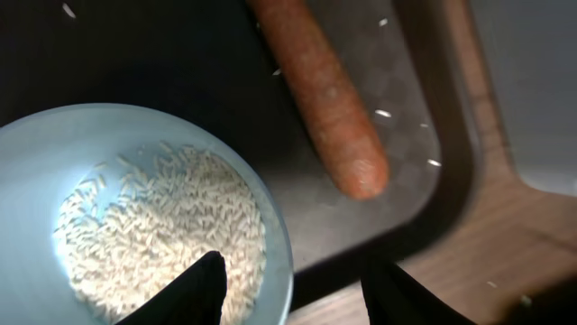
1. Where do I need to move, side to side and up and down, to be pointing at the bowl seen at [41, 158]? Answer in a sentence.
The planar move that aligns the end effector with the bowl is 9.5 centimeters left and 2.5 centimeters up.
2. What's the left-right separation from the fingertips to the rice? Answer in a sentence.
The horizontal offset in the image from the tool tip to the rice is 5.8 centimeters left.
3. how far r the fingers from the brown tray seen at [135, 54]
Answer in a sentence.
Right now, the brown tray is 11.3 centimeters from the gripper tips.
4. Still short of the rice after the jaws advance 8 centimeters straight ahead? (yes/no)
no
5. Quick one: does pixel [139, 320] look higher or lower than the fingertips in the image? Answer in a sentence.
Pixel [139, 320] is lower in the image.
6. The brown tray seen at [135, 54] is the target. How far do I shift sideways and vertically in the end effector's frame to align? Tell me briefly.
It's 6.9 centimeters left and 5.8 centimeters up.
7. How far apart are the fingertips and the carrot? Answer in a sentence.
Right now, the carrot is 6.8 centimeters from the gripper tips.
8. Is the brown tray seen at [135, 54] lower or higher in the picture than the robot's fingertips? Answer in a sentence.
In the picture, the brown tray seen at [135, 54] appears higher than the robot's fingertips.
